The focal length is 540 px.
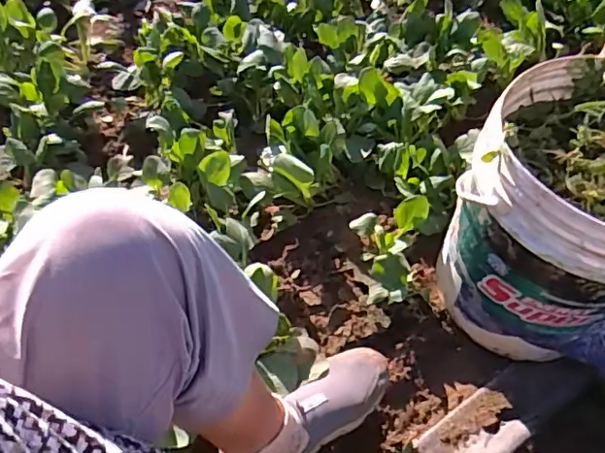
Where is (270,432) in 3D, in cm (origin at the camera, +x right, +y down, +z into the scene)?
(-3.6, 23.2, 61.5)

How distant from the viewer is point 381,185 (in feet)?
3.35

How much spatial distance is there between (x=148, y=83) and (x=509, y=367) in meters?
0.86

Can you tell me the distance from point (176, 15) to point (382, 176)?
595 millimetres

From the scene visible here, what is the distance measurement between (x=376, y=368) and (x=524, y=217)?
28.0 cm

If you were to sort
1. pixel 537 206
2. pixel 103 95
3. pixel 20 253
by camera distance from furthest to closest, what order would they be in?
pixel 103 95 → pixel 537 206 → pixel 20 253

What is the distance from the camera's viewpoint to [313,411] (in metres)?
0.67

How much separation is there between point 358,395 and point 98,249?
45.4 centimetres

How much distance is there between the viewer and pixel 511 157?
595 mm

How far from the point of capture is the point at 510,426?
769mm

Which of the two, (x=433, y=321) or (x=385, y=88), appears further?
(x=385, y=88)

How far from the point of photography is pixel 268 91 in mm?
1089

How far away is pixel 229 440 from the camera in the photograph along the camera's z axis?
1.942 feet

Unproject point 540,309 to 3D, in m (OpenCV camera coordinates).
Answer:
(0.309, 0.108, 0.704)

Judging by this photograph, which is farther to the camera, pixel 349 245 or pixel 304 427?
pixel 349 245

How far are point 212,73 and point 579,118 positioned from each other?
0.74 metres

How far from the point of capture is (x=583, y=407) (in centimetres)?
79.6

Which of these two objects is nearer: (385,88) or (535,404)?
(535,404)

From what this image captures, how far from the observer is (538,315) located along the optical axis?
714 mm

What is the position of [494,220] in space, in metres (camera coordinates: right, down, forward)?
(0.231, -0.007, 0.650)

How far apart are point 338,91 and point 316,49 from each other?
16.7cm

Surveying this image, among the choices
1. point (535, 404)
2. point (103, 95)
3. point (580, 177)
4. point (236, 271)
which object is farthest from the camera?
point (103, 95)

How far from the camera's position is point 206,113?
1124 mm
